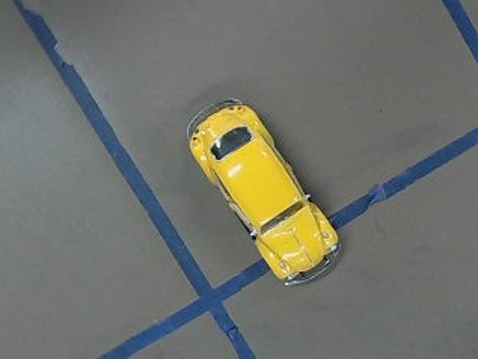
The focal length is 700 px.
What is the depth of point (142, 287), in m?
0.46
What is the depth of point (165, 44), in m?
0.45
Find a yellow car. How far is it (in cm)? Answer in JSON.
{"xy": [229, 142], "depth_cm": 42.3}
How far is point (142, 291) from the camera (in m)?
0.46
